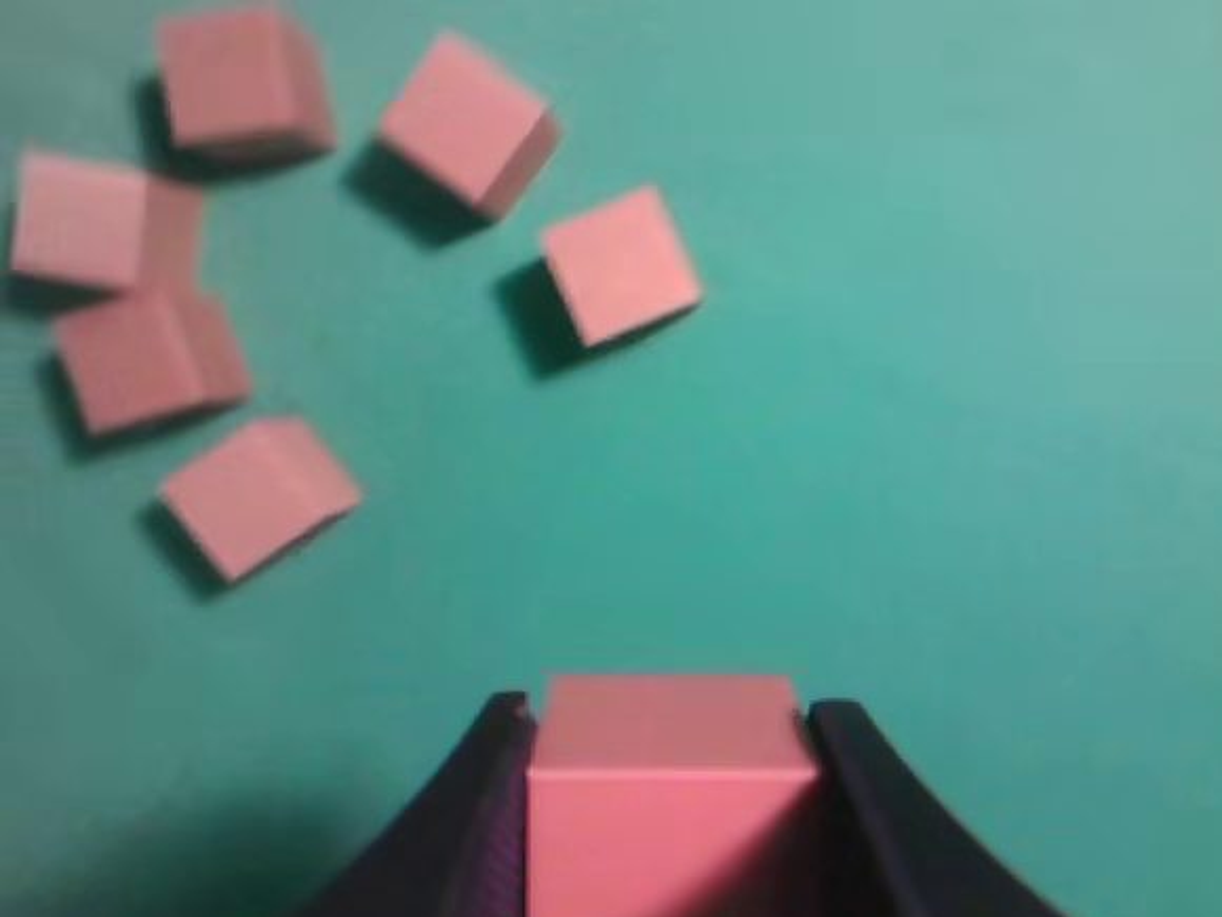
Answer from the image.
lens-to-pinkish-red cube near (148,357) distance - 25.1 cm
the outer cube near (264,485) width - 3.9 cm
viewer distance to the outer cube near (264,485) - 25.2 cm
